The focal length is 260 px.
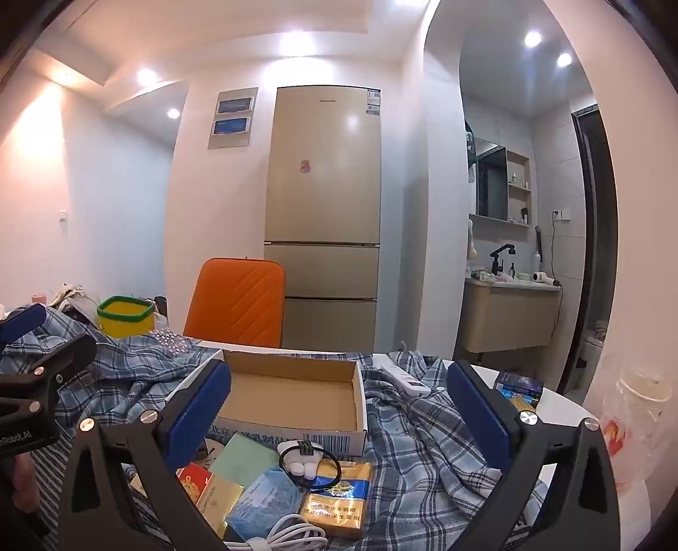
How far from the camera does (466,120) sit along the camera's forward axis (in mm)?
1525

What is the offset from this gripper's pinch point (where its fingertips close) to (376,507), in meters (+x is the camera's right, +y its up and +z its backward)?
(0.033, -0.161, -0.038)

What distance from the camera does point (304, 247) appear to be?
3.723ft

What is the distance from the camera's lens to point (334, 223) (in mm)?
1124

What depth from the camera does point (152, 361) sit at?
0.350 meters

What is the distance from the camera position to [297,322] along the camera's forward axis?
1.186m

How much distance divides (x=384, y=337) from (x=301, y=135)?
53.69 inches

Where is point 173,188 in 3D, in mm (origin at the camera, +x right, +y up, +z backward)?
(-1210, 714, -1532)

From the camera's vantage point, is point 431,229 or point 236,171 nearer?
point 431,229

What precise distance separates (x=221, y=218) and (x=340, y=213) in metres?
0.934

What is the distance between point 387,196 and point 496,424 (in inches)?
66.68

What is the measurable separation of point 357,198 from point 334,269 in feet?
1.107

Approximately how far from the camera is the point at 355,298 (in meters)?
1.179

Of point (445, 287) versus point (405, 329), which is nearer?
point (445, 287)

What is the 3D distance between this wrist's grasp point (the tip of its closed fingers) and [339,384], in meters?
0.308

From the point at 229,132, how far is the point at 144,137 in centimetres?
196.8

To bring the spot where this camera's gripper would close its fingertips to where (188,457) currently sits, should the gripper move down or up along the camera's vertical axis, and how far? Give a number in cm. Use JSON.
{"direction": "down", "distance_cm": 1.9}

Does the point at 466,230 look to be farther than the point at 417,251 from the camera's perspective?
No

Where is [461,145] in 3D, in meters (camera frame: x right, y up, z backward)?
(0.664, 0.763, -1.149)

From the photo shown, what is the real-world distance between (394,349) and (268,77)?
218.8cm

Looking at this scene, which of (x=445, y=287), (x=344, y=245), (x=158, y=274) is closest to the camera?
(x=344, y=245)

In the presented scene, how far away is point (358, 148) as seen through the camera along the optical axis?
1075mm

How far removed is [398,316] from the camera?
5.488ft

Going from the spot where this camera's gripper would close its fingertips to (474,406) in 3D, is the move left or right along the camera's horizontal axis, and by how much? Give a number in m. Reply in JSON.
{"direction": "right", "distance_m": 0.049}

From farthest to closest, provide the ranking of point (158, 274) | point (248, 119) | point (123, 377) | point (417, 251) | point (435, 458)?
point (158, 274) → point (248, 119) → point (417, 251) → point (123, 377) → point (435, 458)

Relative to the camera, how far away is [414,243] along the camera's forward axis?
4.638ft

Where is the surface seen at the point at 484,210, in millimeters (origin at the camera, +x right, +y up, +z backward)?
(1029, 538, -1587)
